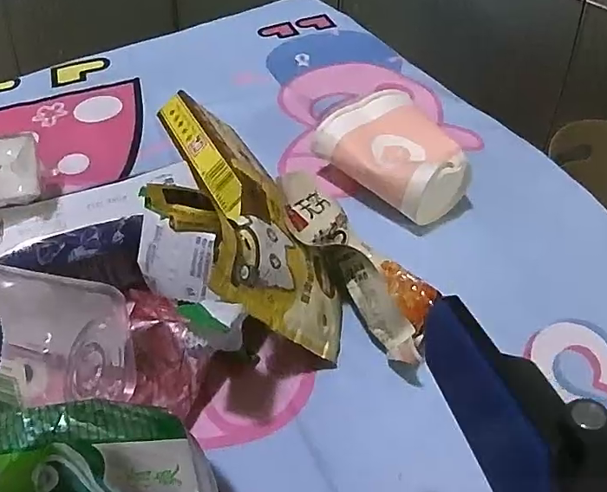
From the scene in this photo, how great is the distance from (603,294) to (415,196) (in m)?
0.15

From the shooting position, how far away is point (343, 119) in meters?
0.34

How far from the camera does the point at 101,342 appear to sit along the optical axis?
0.20m

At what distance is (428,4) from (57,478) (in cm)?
74.0

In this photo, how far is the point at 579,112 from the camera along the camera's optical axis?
2.166ft

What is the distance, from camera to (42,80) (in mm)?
429

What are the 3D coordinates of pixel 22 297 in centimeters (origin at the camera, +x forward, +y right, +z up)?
(19.5, -11.2, -2.5)

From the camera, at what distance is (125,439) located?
0.16 m

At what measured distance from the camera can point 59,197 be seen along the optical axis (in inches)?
10.23

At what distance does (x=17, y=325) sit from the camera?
17.8 centimetres

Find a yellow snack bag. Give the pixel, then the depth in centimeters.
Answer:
(261, 242), 23.1 centimeters

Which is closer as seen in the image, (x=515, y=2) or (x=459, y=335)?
(x=459, y=335)

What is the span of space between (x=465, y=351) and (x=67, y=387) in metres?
0.13

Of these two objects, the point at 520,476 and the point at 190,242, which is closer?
the point at 520,476

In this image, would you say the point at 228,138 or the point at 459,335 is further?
the point at 228,138

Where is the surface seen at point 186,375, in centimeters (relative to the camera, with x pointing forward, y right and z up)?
(23.3, -5.1, -6.0)

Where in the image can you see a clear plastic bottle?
(51, 320)

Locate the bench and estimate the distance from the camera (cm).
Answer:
(547, 268), 32.2 cm

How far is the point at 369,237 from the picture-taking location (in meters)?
0.33

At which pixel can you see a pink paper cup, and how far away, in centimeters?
(391,159), 32.0 centimeters

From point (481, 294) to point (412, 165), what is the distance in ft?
0.29
